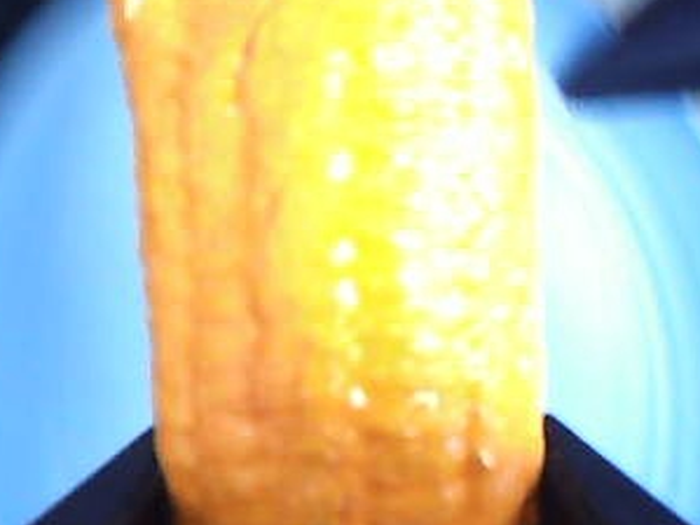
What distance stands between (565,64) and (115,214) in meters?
0.118

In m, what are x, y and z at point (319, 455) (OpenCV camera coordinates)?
(-0.003, 0.016, 0.092)

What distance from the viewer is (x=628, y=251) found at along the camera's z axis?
0.973 feet

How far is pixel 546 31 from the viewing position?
0.269m

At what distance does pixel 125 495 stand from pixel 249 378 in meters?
0.021

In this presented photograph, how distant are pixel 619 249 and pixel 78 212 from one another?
14.7 centimetres

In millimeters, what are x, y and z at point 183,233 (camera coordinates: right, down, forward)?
(-15, -3, 95)

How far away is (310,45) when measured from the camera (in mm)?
90

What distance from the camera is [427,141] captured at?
0.302ft

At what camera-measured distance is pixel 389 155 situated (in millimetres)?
91

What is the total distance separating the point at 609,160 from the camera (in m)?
0.289

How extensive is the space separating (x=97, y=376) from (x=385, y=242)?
0.555ft

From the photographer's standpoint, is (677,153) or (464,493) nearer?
(464,493)

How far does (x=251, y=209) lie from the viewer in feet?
0.300

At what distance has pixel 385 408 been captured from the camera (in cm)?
9.2

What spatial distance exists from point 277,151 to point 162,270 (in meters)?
0.017

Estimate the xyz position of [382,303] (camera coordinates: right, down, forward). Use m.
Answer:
(0.003, 0.003, 0.091)

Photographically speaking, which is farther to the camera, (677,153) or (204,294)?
(677,153)

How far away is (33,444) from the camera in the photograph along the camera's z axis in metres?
0.231

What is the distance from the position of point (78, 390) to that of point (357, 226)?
167mm
